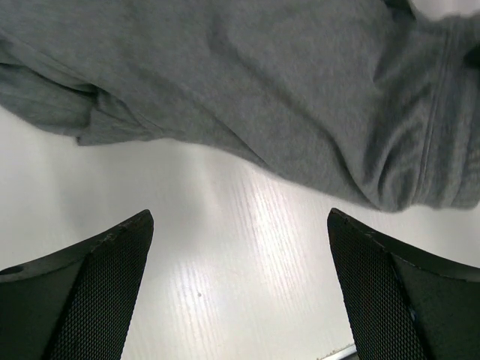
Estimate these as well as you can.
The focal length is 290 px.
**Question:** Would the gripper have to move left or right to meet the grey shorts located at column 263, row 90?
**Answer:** right

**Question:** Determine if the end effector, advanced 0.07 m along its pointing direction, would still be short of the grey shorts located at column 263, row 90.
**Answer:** yep

